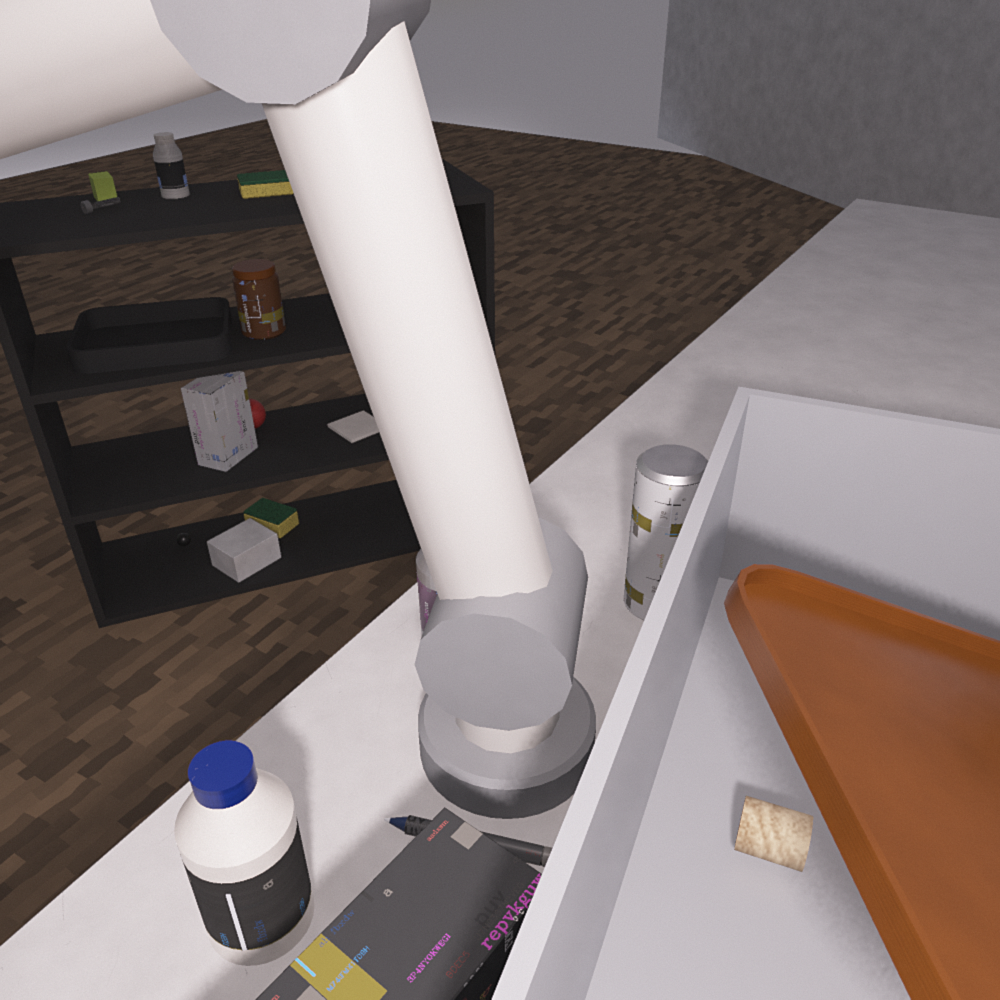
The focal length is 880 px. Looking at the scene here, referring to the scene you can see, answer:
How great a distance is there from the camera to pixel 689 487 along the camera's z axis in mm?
606

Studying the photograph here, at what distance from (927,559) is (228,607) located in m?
1.303

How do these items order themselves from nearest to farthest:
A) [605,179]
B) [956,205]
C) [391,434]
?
[391,434]
[956,205]
[605,179]

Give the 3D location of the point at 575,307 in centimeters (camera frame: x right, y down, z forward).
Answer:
(24.8, -63.1, 288.5)

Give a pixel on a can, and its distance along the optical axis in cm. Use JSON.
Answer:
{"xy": [658, 517], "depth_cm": 62.2}

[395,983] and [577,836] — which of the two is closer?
[577,836]

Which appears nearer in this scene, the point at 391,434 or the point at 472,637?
the point at 391,434

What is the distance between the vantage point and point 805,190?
403.1 centimetres

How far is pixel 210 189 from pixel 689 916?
1382mm

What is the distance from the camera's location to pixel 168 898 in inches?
19.36

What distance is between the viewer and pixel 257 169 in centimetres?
447.5

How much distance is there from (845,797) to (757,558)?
43.2 cm

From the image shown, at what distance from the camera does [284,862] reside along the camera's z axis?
435 mm

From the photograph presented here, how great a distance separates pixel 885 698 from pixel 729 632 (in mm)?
297

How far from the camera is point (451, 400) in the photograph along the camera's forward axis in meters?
0.410

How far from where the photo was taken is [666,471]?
0.611m

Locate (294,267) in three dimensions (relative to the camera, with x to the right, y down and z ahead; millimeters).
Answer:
(-754, -853, 3228)

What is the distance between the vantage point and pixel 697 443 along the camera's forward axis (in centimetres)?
91.0

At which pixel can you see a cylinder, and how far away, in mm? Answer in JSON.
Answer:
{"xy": [774, 833], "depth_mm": 489}
